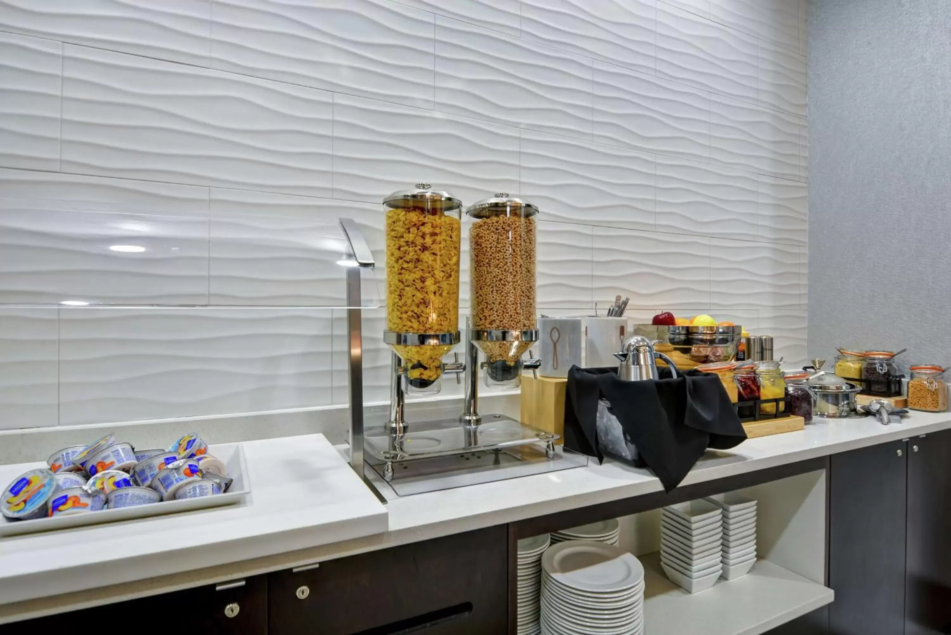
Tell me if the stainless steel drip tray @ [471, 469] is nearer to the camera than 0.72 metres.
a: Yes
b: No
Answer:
b
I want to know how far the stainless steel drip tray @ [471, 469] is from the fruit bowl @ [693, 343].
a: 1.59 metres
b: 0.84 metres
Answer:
b
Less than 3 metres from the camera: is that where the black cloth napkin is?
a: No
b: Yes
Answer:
b
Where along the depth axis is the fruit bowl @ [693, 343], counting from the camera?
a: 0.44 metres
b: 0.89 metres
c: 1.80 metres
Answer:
c
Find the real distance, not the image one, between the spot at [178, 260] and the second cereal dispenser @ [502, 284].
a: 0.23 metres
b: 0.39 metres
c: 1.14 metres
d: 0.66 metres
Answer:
d
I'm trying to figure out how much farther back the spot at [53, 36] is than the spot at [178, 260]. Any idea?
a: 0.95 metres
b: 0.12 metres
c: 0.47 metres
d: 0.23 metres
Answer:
d
